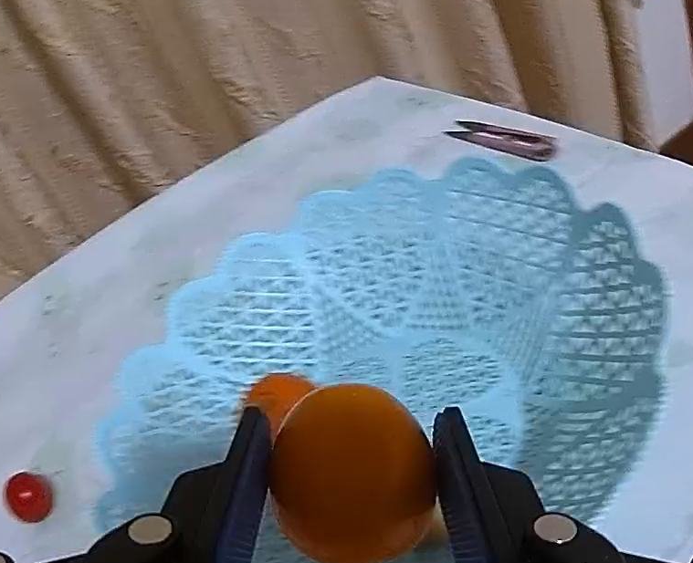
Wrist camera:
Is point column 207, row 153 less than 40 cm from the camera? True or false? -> False
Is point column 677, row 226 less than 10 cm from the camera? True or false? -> False
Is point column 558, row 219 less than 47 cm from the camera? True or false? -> True
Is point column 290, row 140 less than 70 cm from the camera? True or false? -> True
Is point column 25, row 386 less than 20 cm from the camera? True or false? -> False
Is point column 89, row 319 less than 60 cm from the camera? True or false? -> True
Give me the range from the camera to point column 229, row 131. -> 71.9 cm
